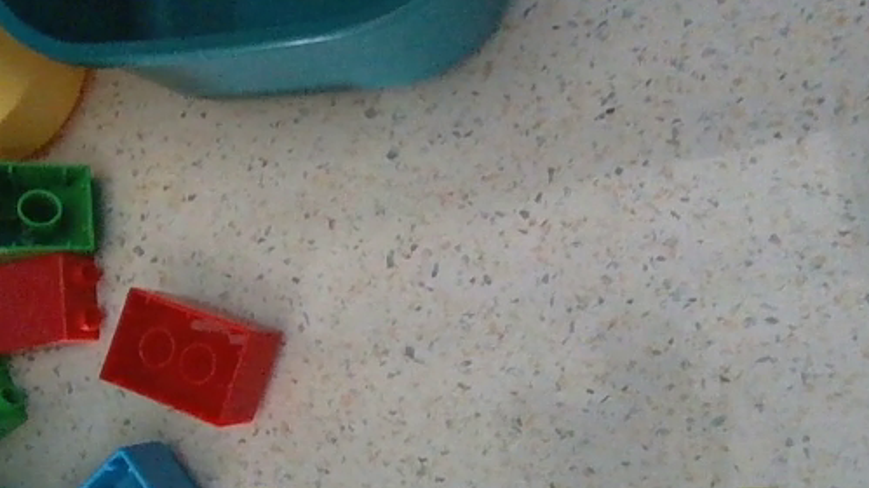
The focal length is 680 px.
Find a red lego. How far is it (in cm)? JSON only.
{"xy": [202, 363], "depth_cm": 21.5}
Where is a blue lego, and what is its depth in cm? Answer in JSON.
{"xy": [140, 485], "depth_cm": 22.3}
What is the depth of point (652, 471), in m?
0.21
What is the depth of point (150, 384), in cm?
21.8
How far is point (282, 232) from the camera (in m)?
0.24
